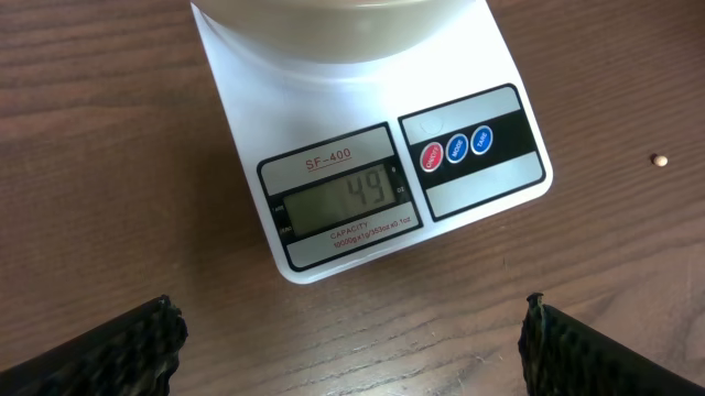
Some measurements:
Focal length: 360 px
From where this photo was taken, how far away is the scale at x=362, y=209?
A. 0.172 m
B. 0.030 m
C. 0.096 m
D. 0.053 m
A
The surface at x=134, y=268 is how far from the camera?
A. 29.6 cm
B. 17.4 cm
B
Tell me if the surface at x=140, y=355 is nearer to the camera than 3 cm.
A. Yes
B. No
B
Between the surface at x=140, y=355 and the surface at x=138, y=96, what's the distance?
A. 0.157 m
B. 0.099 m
A
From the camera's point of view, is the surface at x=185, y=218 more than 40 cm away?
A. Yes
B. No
B
